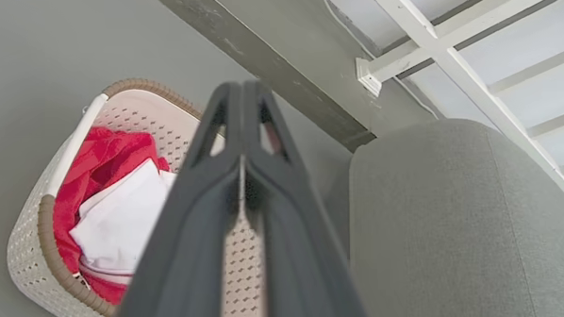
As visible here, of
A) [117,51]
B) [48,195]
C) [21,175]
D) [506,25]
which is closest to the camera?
[48,195]

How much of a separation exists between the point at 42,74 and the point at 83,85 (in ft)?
0.176

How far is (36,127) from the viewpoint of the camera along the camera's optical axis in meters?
0.494

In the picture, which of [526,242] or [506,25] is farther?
[506,25]

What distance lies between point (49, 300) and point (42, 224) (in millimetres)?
95

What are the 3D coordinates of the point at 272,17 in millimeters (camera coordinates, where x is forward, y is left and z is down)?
(829, 16, -261)

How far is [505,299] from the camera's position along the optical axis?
0.543 metres

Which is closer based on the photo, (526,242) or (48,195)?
(48,195)

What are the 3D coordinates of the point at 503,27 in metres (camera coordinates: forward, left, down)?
(1.115, -0.525, -0.312)

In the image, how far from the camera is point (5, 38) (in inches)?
19.39

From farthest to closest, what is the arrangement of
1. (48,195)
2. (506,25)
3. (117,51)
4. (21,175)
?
(506,25) → (117,51) → (21,175) → (48,195)

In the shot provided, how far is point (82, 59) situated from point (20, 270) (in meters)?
0.284

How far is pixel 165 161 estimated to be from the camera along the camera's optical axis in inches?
21.50

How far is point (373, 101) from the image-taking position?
1.014 metres

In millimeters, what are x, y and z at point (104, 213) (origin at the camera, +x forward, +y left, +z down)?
(456, 176, 55)

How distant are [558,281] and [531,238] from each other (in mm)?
51

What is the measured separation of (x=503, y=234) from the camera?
587 mm

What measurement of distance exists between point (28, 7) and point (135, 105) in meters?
0.215

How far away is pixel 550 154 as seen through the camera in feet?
4.062

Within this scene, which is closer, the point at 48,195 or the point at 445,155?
the point at 48,195

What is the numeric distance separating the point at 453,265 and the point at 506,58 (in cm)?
74.7

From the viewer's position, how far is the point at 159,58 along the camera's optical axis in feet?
2.205

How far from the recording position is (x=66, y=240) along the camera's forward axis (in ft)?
1.354
